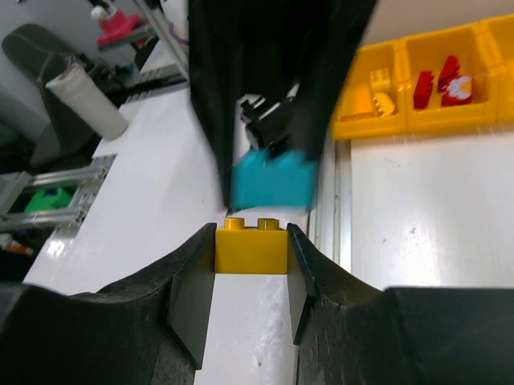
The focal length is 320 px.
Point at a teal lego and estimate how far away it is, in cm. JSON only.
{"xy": [283, 180], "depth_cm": 14.5}
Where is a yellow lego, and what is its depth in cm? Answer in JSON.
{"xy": [246, 250], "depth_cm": 13.3}
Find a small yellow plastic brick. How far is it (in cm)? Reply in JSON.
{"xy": [379, 76], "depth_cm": 57.3}
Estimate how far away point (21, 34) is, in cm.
216.3
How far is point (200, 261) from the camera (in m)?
0.106
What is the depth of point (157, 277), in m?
0.083
